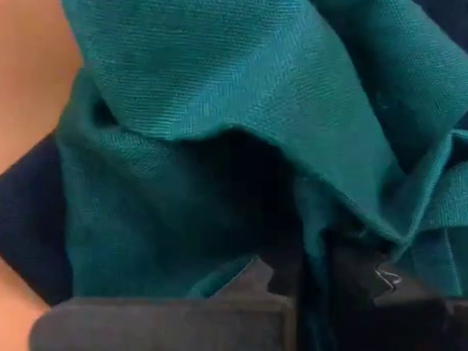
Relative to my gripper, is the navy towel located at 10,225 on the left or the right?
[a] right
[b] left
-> [b] left
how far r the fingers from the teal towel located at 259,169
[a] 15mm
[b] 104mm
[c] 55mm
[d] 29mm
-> [d] 29mm
